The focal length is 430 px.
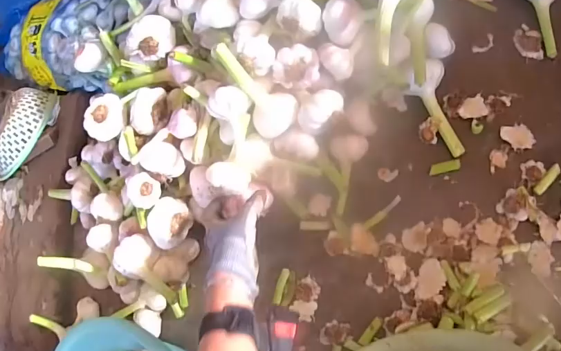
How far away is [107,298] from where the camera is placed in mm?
754

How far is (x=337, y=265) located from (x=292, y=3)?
1.127 feet

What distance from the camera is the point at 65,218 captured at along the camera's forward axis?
795 mm

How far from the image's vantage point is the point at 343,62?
1.650ft

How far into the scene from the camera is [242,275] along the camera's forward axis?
45.2 cm

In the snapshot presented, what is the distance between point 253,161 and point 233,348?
259 millimetres

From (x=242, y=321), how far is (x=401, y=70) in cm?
33.9

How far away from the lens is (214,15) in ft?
1.773

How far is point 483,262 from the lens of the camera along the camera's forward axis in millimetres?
453

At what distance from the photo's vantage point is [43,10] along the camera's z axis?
0.800 meters

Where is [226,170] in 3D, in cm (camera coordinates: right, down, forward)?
(-6.9, -0.8, 54.7)

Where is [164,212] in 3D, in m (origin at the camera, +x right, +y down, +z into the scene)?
(-0.162, 0.046, 0.582)

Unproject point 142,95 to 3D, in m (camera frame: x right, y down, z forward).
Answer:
(-0.196, -0.120, 0.582)

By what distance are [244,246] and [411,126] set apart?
280 millimetres

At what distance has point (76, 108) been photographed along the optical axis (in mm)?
848

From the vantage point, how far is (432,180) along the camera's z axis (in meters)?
0.535
